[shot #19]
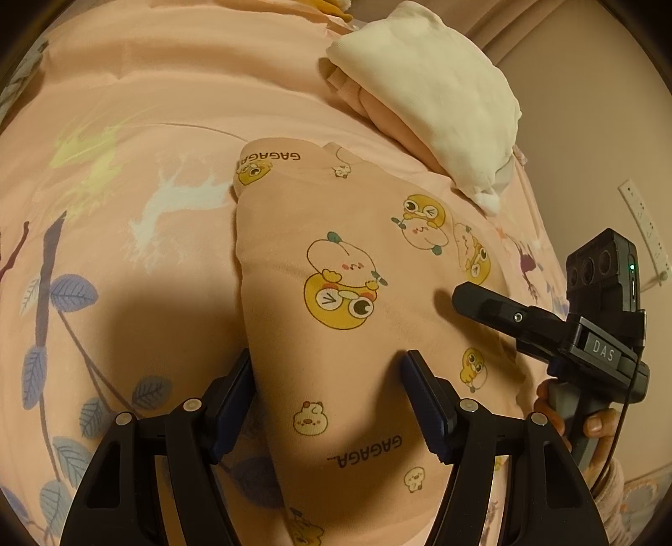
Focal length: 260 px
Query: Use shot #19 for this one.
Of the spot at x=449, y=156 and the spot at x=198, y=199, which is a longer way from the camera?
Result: The spot at x=449, y=156.
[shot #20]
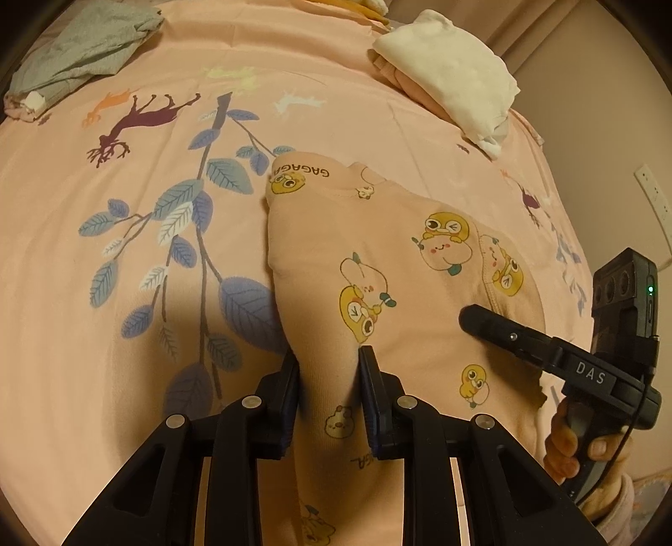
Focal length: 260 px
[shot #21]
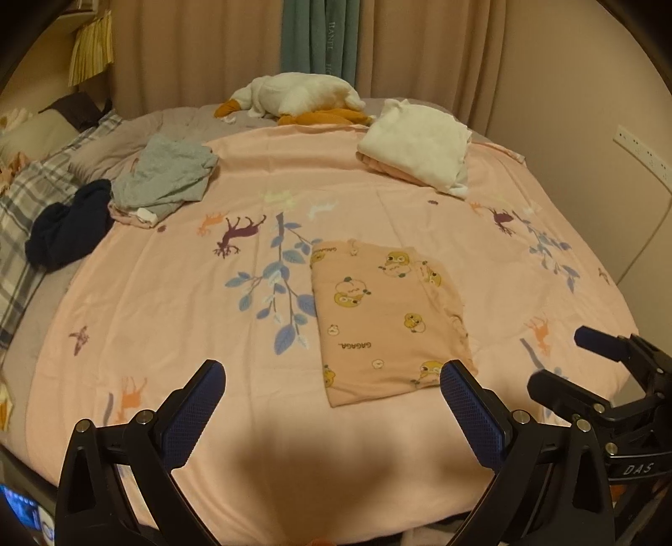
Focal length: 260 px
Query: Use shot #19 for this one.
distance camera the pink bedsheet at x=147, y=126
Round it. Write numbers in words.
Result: Four inches.
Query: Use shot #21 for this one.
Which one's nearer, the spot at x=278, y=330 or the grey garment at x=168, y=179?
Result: The spot at x=278, y=330.
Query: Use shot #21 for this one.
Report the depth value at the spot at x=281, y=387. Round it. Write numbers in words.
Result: Nine inches.
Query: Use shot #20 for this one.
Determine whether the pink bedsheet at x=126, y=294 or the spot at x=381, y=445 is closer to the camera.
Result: The spot at x=381, y=445.
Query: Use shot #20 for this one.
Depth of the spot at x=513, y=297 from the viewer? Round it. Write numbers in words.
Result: Six inches.
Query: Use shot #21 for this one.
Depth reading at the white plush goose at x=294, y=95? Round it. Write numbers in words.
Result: Twenty-three inches.
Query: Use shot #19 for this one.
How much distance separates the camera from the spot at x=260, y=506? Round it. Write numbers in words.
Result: Three inches.
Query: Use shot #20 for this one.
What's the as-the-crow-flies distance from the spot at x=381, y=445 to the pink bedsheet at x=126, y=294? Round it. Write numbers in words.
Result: Five inches.
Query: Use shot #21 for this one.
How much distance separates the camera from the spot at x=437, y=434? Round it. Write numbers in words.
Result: Eight inches.
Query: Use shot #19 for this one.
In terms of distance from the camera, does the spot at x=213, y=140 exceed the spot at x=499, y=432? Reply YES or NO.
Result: YES.
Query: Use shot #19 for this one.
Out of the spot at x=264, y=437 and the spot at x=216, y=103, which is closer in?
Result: The spot at x=264, y=437.
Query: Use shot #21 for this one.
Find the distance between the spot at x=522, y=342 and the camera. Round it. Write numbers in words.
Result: Eleven inches.
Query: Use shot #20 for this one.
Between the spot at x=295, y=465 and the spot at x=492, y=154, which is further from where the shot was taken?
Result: The spot at x=492, y=154.
